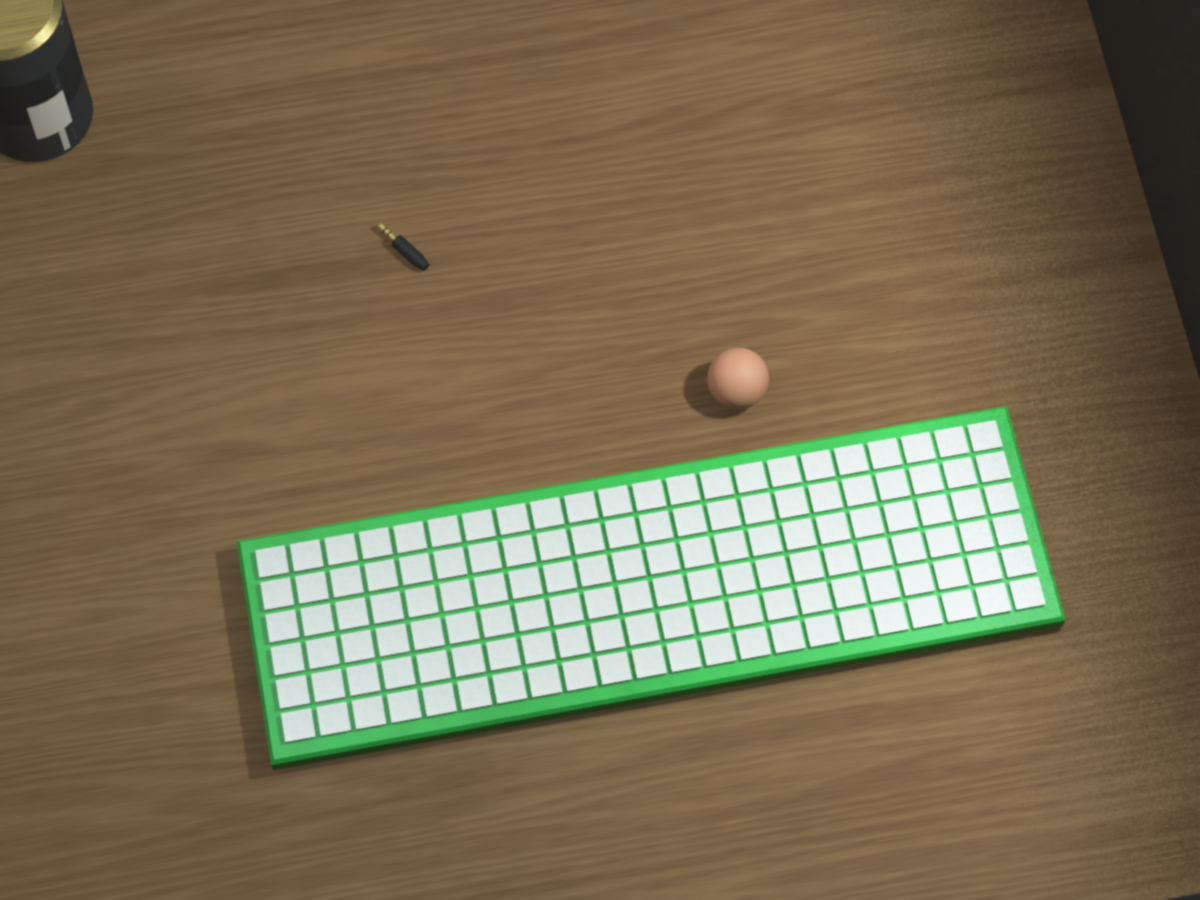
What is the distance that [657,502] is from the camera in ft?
5.25

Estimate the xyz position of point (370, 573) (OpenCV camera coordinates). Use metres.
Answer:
(-0.124, 0.067, 1.581)

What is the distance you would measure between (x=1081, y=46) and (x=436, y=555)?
504 millimetres

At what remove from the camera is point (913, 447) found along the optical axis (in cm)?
161.3

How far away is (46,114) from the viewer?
5.428 ft

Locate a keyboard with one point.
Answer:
[644, 586]

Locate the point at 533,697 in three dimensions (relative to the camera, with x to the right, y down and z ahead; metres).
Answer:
(-0.035, 0.132, 1.554)

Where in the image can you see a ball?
[738, 378]

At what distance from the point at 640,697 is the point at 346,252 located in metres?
0.32

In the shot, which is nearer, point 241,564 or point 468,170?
point 241,564

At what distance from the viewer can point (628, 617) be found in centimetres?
157.2

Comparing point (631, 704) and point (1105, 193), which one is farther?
point (1105, 193)

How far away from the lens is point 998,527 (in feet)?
5.23

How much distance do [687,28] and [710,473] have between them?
29.8 cm

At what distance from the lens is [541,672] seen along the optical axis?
5.114 feet

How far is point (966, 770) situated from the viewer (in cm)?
155.6

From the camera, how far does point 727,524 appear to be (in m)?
1.59

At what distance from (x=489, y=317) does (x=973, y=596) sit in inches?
12.53
